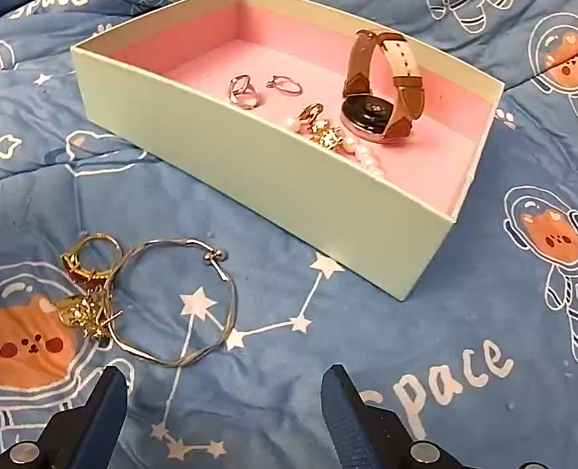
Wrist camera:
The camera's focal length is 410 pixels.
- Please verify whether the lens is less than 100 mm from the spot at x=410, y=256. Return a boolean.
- False
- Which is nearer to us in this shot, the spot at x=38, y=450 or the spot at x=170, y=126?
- I'd say the spot at x=38, y=450.
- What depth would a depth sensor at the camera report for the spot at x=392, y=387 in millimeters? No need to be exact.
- It's roughly 135 mm from the lens.
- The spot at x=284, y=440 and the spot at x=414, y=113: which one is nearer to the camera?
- That would be the spot at x=284, y=440.
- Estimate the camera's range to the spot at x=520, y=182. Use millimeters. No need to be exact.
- Its depth is about 226 mm.
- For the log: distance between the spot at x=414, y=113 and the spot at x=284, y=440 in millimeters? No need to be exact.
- My estimate is 164 mm.
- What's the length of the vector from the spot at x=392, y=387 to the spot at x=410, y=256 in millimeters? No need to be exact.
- My estimate is 47 mm.
